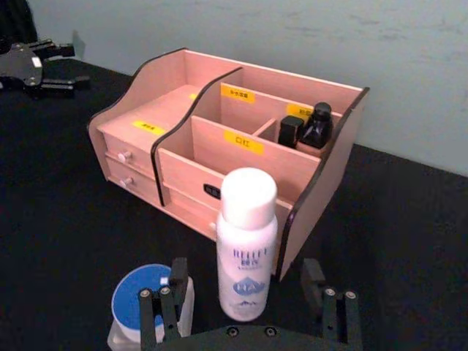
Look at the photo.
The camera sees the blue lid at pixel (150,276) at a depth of 23 cm.
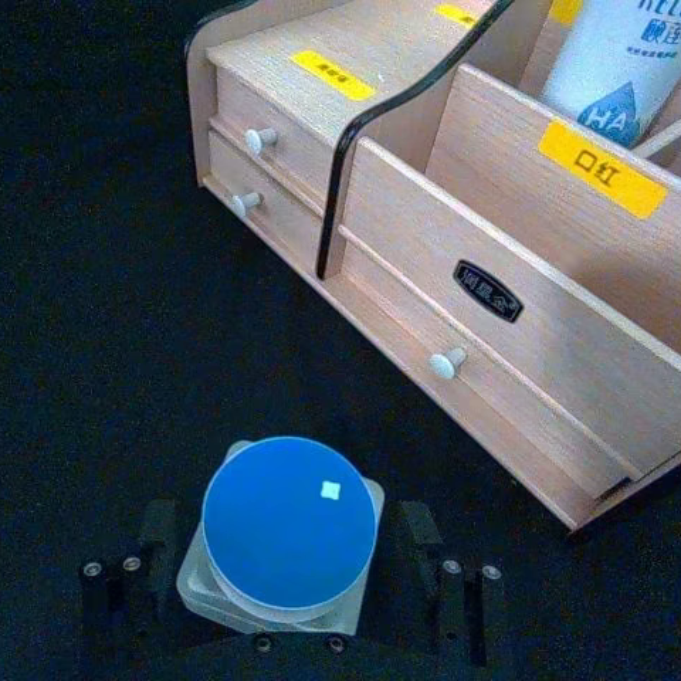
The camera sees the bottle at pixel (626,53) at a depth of 20 cm.
